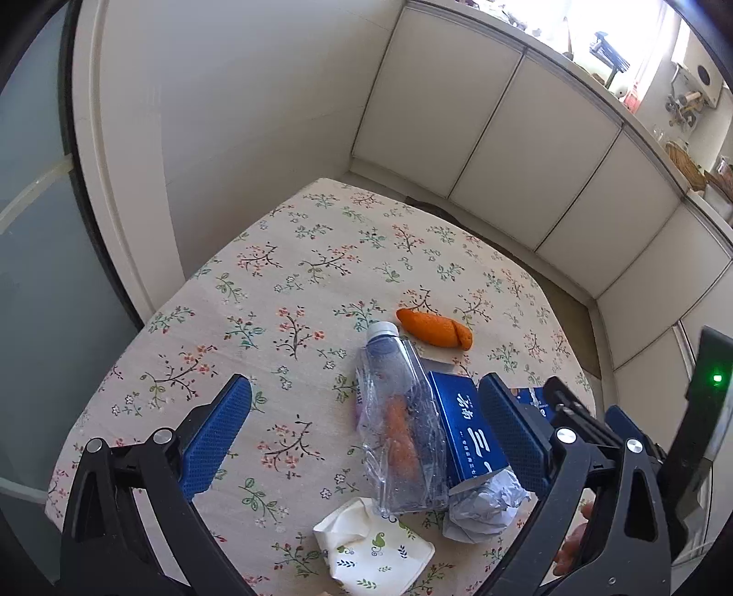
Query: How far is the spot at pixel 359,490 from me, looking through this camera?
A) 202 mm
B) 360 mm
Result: A)
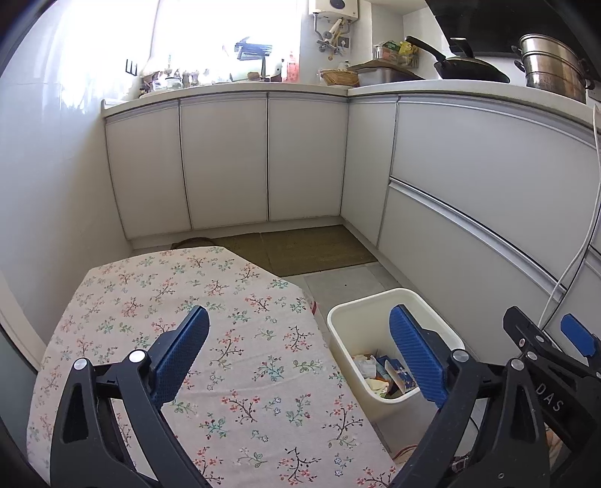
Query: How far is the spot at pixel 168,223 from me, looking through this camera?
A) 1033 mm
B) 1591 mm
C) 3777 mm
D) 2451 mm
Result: A)
